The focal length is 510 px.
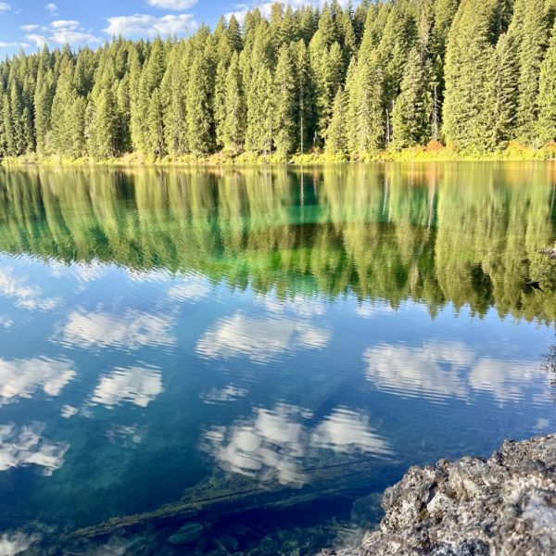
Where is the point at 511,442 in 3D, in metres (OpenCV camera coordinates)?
(2.12, 1.49, 4.61)

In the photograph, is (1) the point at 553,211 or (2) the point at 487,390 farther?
(1) the point at 553,211

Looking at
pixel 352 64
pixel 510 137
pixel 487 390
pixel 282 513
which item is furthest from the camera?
pixel 352 64

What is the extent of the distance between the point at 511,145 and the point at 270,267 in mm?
56523

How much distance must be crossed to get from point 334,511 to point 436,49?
281ft

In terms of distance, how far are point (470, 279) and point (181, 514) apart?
11750 mm

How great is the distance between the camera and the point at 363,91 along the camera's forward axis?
71.8 m

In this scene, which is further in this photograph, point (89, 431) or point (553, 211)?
point (553, 211)

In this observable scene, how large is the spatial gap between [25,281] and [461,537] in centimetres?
1645

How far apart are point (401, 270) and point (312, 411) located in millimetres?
9150

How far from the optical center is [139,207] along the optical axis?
32562mm

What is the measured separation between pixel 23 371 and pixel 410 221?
18.9 m

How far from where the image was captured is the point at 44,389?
905 cm

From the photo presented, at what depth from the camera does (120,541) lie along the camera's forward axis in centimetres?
536

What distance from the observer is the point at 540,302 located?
1294 cm

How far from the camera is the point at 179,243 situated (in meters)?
21.2

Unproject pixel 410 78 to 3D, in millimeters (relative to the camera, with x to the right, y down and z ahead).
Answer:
(18679, -28051, 71250)

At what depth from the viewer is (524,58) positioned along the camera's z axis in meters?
63.1

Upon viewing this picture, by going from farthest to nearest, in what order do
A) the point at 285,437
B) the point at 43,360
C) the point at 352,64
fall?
the point at 352,64
the point at 43,360
the point at 285,437

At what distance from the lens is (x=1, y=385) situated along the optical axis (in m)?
9.19

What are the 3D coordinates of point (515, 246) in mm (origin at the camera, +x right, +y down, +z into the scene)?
(8669, -1132, 18500)

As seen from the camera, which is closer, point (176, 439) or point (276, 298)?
point (176, 439)

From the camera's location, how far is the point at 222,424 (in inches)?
301
